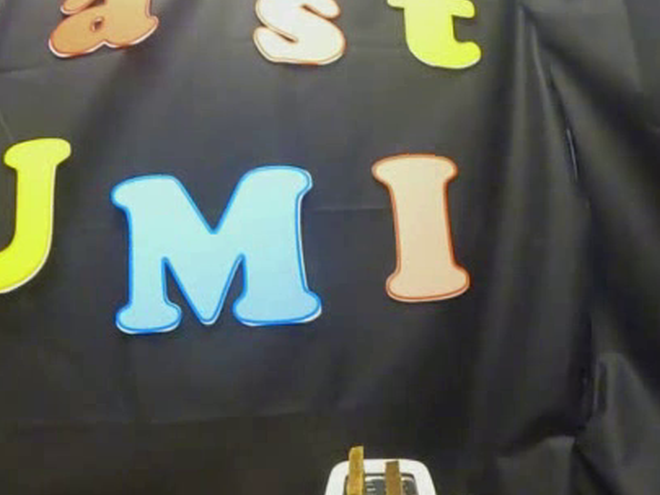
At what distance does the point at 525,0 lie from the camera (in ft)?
3.86

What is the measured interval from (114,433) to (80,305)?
27.6 cm

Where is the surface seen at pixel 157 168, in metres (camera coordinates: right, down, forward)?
(-0.321, -0.175, 0.945)

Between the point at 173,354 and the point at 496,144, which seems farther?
the point at 496,144

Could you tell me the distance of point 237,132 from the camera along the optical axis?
98.7cm

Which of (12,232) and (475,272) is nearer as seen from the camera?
(12,232)

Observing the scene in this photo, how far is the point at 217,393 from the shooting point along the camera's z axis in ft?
2.93

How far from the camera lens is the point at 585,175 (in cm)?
96.5

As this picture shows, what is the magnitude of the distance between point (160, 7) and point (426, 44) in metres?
0.60

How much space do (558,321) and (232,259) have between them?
638 millimetres

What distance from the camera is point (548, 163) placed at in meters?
1.03

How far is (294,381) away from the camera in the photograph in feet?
3.02

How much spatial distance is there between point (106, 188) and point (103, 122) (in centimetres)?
15.7

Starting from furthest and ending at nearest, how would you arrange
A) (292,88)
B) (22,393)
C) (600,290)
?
(292,88)
(600,290)
(22,393)

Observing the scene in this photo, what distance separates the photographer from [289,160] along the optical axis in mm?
994

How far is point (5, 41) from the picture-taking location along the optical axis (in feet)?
3.06

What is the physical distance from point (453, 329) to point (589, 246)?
334 millimetres

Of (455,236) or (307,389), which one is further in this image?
(455,236)

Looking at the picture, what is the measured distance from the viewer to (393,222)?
100.1cm

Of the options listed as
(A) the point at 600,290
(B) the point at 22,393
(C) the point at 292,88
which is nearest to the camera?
(B) the point at 22,393

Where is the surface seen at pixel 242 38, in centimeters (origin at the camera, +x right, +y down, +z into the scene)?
(-18.0, -51.2, 103.1)

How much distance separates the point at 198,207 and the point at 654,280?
832mm

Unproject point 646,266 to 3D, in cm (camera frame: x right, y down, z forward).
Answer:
(55.9, 2.0, 80.9)
